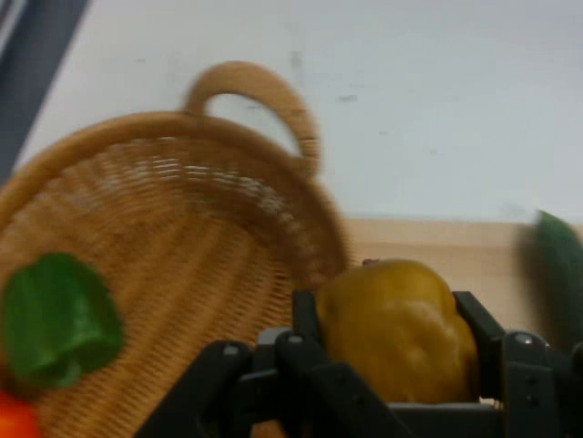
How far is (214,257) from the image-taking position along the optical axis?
0.429 metres

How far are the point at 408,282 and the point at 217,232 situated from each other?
297 millimetres

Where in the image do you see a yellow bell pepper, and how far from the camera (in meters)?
(396,329), 0.146 meters

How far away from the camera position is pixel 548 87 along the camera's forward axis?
49.8 cm

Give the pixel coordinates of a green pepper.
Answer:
(57, 319)

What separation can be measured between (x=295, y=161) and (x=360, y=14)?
0.226m

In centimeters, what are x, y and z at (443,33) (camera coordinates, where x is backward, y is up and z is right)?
(-52.4, 17.5, 14.3)

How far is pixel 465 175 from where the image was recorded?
0.466 metres

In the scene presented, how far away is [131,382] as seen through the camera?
389 millimetres

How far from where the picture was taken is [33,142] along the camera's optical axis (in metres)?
0.489

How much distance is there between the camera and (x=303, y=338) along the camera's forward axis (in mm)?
135

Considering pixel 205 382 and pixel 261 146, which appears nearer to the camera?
pixel 205 382

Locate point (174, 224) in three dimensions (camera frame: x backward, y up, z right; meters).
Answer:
(-0.440, -0.005, -0.094)

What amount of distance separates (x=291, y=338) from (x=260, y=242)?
299 millimetres

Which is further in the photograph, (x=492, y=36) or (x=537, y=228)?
(x=492, y=36)

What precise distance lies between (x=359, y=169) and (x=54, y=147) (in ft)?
0.780

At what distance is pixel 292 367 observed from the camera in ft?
0.397

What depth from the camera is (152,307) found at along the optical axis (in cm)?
41.2

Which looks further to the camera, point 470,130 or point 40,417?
point 470,130
